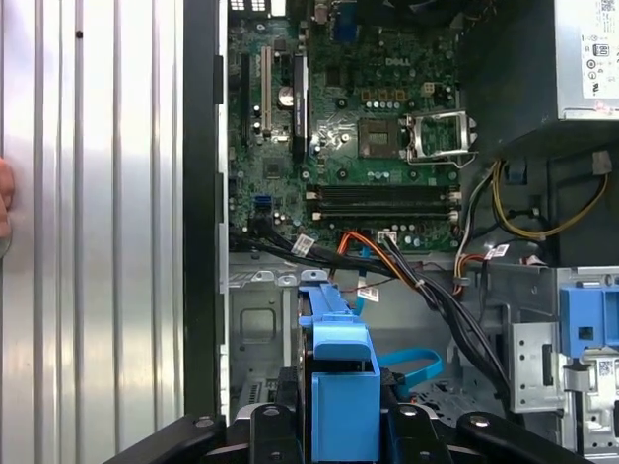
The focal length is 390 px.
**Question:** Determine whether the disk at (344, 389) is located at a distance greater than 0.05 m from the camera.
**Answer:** Yes.

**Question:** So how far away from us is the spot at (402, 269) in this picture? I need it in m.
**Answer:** The range from the camera to the spot at (402, 269) is 0.354 m.

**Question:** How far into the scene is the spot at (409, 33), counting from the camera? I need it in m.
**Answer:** Measured from the camera, the spot at (409, 33) is 0.419 m away.

